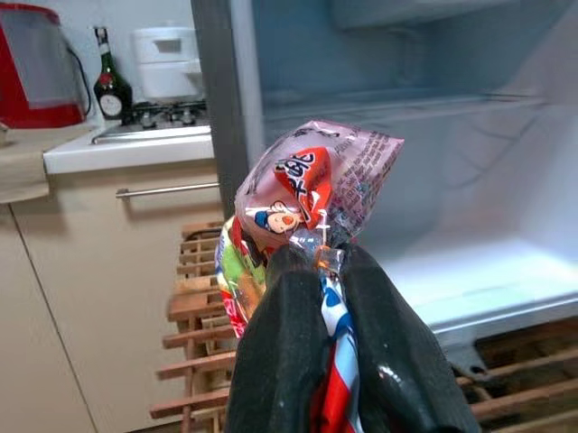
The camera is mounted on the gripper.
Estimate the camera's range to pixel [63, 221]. 0.680 metres
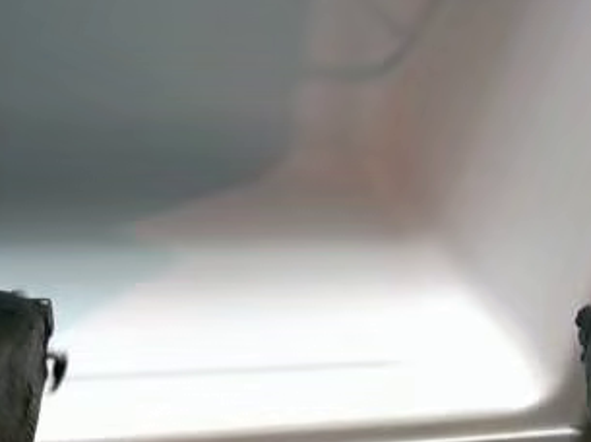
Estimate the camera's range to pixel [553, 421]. 0.287 metres
